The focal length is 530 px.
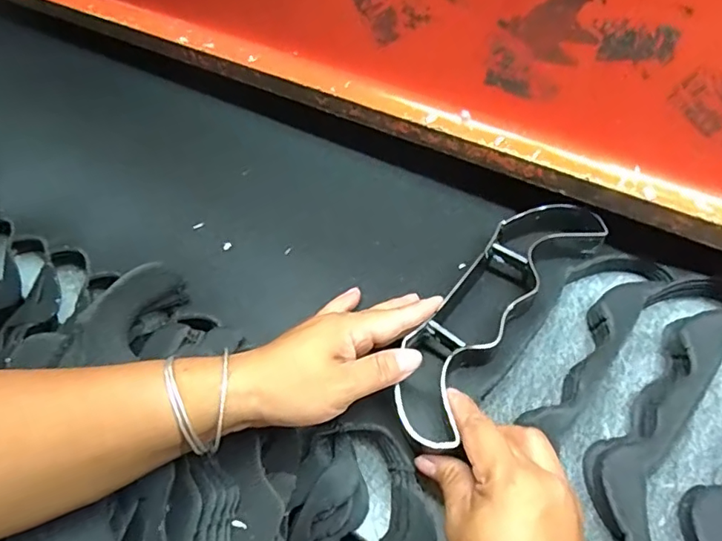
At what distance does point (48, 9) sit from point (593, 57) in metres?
0.62

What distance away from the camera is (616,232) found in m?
0.43

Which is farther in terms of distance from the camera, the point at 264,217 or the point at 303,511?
the point at 264,217

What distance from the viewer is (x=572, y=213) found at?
42.6cm

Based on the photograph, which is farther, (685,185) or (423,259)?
(423,259)

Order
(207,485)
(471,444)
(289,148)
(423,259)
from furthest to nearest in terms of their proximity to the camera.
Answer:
(289,148) > (423,259) > (207,485) > (471,444)

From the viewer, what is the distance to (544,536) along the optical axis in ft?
0.91

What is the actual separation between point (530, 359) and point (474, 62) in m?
0.23

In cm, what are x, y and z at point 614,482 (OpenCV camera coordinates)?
(16.0, 13.3, 33.8)

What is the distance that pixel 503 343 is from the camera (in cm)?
39.8

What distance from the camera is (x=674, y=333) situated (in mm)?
392

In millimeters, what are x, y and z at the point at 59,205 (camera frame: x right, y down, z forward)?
(-294, -64, 519)

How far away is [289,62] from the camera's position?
51.1cm

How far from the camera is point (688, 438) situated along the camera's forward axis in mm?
372

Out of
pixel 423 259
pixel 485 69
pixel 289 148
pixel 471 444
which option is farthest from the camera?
pixel 289 148

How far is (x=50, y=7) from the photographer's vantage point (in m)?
0.63

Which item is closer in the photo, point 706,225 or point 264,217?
point 706,225

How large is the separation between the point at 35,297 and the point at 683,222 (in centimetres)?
53.4

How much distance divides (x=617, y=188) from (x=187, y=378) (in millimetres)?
324

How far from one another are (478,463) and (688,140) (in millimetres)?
253

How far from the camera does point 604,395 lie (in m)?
0.39

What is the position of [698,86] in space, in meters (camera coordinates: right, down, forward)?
(0.207, -0.113, 0.326)

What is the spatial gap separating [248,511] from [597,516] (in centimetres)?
22.9
